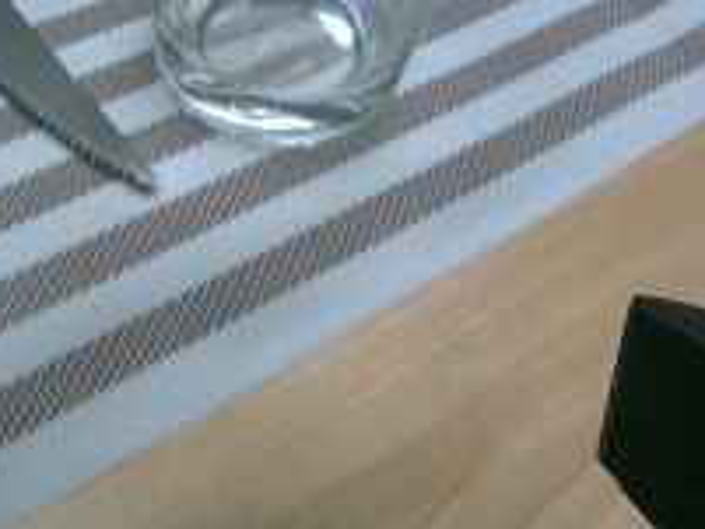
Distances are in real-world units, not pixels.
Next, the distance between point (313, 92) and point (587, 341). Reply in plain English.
The distance is about 8.9 centimetres.
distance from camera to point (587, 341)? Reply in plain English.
I'd say 18.0 centimetres.
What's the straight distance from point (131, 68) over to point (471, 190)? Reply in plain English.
roughly 9.1 centimetres
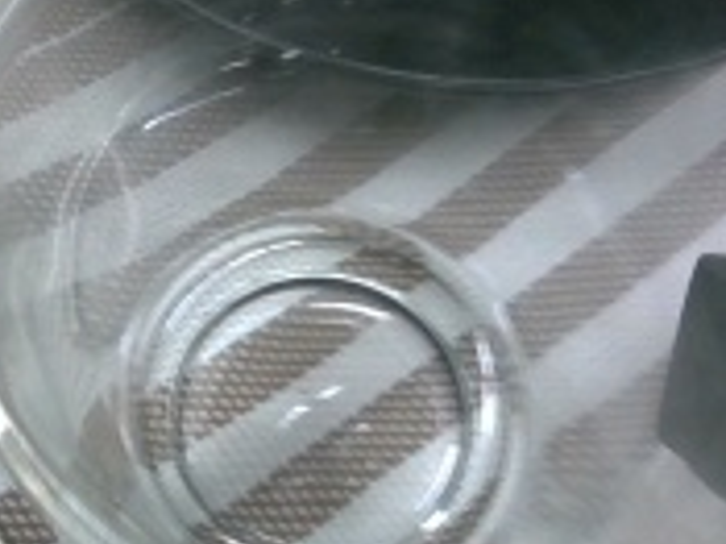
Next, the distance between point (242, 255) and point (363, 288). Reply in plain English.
The distance is about 2.1 centimetres.
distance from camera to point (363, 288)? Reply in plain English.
I'd say 15.6 centimetres.
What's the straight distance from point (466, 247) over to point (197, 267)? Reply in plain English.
roughly 4.7 centimetres
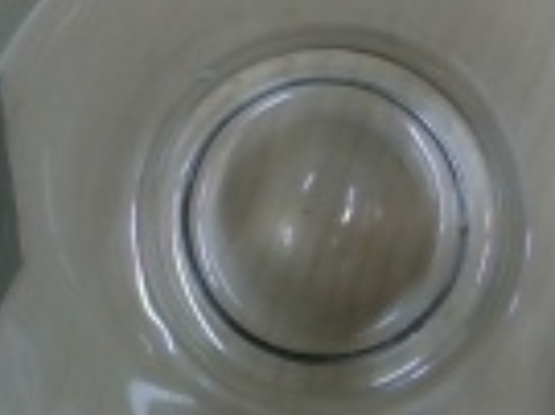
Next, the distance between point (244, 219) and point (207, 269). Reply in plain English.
The distance is about 1.1 centimetres.
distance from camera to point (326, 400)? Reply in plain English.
I'd say 15.4 centimetres.
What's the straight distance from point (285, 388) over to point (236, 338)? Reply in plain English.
roughly 1.2 centimetres
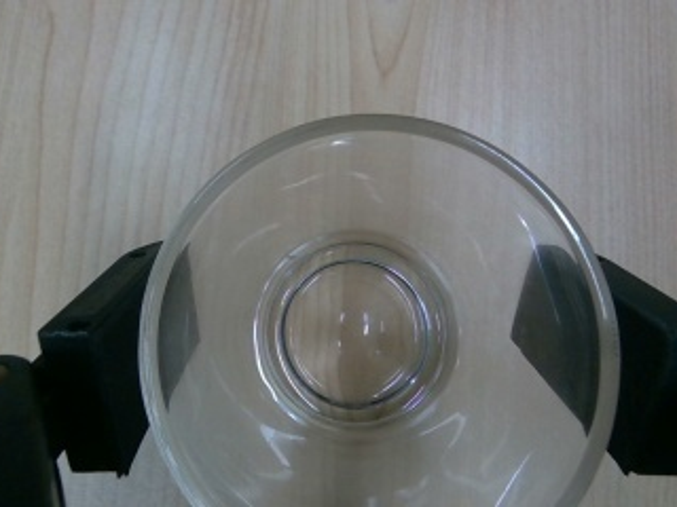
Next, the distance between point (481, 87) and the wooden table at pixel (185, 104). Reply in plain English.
The distance is about 10.7 centimetres.
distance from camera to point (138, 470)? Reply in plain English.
I'd say 14.3 centimetres.
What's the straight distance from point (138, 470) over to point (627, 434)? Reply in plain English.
roughly 13.5 centimetres
